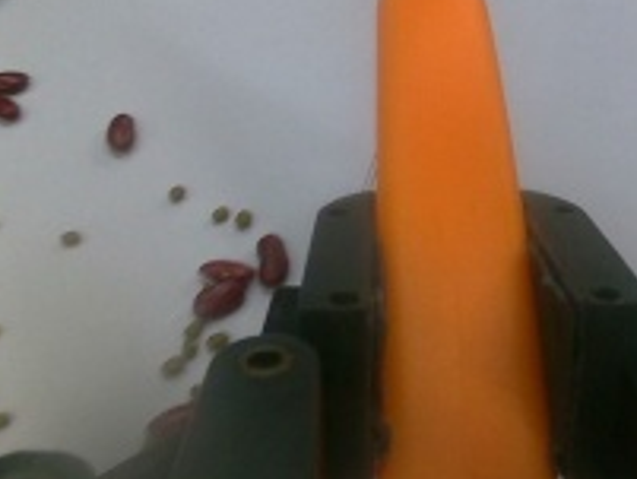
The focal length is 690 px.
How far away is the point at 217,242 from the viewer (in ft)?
0.679

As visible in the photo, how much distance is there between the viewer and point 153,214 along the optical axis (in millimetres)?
213

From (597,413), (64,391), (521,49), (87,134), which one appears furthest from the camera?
(521,49)

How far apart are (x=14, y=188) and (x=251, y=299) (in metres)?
0.084

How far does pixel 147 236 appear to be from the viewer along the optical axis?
20.8 centimetres

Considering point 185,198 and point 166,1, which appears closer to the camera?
point 185,198

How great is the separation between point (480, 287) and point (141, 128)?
0.177m

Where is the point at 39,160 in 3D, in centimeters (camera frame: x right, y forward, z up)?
(-8.7, 22.5, 2.5)

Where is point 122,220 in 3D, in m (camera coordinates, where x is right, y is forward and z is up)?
(-0.058, 0.211, 0.006)

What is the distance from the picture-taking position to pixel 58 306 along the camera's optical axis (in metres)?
0.194

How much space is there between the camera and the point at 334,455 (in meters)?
0.079

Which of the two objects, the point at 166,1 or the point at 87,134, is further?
the point at 166,1

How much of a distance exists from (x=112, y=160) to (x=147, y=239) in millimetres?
35

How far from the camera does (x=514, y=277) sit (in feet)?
0.270

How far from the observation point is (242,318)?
192 mm

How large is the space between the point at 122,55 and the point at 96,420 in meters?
0.139

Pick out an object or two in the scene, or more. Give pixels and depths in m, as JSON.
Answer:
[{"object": "handle", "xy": [451, 223], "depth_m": 0.081}]

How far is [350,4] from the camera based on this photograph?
0.279 meters
